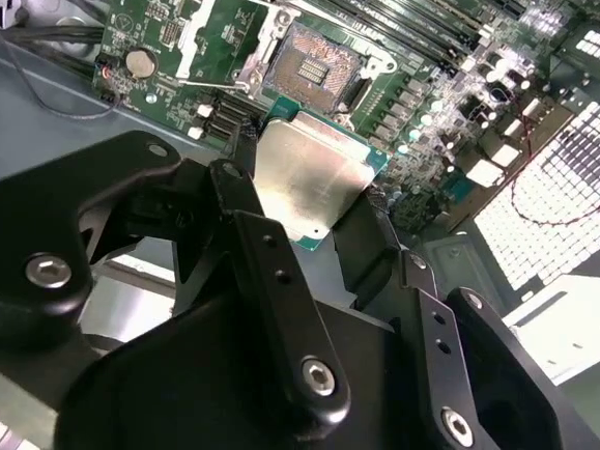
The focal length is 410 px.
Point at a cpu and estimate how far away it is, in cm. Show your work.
Location: (307, 186)
Opposite edges: (263, 130), (350, 206)
Apparent size = √((350 − 263)² + (206 − 130)²) = 116 px
Actual size ≈ 4.2 cm
Depth = focal length × actual size ÷ apparent size = 410 × 4.2 ÷ 116 = 14.8 cm
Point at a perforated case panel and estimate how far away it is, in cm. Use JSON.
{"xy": [558, 192], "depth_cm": 26.5}
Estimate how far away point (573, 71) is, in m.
0.28
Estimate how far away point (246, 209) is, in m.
0.10
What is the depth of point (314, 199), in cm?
15.1
